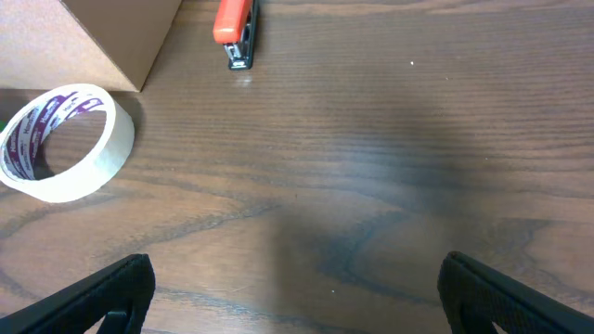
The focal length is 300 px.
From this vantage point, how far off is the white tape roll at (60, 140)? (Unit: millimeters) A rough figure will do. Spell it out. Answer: two hundred forty-two millimetres
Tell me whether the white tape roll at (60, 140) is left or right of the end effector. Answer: left
